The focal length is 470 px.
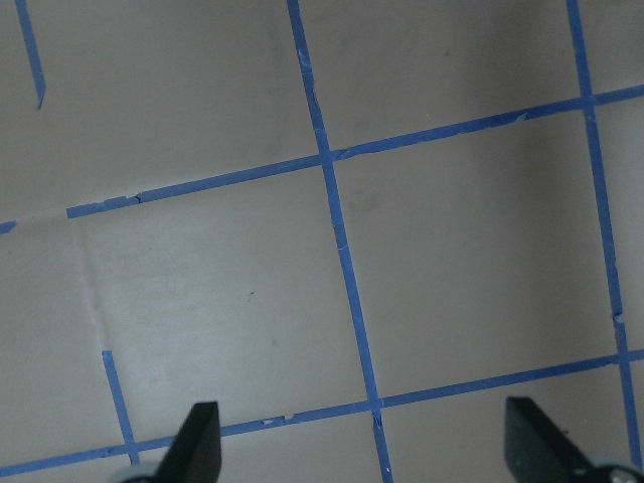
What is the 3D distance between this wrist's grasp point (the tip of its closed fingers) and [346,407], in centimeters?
31.1

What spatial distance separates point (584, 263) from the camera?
1.414 feet

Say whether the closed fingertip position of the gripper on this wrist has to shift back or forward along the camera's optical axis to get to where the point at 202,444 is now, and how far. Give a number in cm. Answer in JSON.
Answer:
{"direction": "back", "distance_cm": 3.4}

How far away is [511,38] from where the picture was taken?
41.1 centimetres

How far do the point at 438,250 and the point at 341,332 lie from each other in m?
0.120

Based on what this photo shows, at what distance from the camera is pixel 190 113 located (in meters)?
0.428

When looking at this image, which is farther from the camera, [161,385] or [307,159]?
[161,385]

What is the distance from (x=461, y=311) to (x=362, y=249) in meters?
0.110

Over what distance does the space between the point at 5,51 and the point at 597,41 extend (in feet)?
1.751

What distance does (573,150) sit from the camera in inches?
16.53

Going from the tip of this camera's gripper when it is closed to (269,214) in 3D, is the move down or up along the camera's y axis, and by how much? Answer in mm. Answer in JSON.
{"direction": "up", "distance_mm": 83}

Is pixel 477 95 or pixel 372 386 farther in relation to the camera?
pixel 372 386

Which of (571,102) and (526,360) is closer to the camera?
(571,102)

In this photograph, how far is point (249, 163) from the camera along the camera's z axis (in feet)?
1.415

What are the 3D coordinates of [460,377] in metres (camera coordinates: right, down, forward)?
(0.130, 0.130, 0.447)

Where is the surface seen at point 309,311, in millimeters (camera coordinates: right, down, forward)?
(-14, 66, 445)

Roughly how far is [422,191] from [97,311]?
33.0 centimetres

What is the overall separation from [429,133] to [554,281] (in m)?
0.180

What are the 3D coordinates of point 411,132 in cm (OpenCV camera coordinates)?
(7.8, -9.9, 42.3)

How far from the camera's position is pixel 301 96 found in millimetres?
423

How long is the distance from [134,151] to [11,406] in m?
0.286

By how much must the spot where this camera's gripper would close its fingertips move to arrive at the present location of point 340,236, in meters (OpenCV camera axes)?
(0.004, -0.062, 0.276)

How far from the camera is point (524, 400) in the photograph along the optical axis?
5.45 inches

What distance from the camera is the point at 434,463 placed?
0.457 m

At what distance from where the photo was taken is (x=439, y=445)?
455 millimetres
